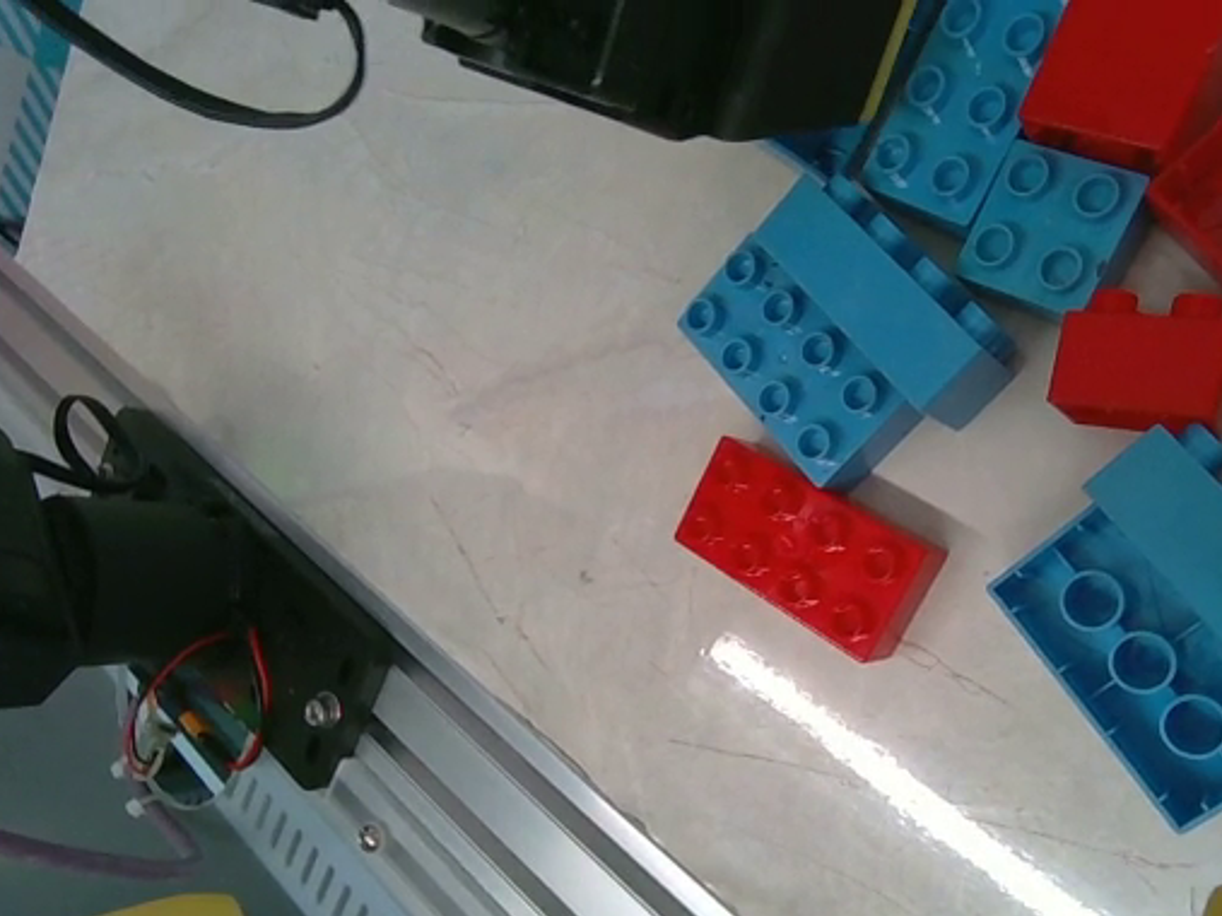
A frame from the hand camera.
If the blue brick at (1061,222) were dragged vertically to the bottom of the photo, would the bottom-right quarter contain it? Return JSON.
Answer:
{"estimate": "yes"}
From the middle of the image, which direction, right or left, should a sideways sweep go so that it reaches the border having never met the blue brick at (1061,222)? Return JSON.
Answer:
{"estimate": "left"}
